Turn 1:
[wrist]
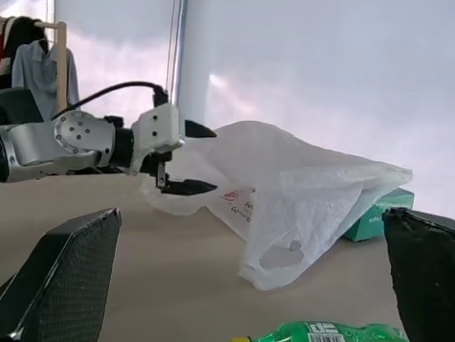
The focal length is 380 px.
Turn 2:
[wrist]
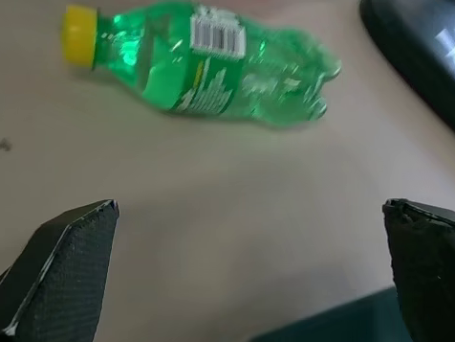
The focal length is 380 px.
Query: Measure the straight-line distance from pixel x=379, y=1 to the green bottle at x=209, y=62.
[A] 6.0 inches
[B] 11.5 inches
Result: [B]
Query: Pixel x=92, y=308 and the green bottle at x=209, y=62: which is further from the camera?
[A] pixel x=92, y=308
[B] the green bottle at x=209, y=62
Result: [B]
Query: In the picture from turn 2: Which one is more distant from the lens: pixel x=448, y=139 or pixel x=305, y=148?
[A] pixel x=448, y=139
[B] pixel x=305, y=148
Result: [A]
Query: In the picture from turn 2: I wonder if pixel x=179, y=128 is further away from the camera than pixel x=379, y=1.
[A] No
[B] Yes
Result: [A]
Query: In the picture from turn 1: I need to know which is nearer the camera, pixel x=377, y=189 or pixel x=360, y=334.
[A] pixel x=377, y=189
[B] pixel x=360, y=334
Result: [B]
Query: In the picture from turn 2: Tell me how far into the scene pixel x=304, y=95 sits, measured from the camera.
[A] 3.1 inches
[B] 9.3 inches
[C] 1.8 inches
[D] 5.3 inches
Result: [B]
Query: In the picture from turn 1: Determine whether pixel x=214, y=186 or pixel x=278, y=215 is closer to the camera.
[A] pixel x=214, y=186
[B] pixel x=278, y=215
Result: [B]
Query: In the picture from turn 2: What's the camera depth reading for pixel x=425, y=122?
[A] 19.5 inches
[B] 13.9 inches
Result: [B]
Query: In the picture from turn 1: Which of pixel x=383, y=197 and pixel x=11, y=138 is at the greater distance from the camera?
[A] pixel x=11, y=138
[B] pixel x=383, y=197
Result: [B]
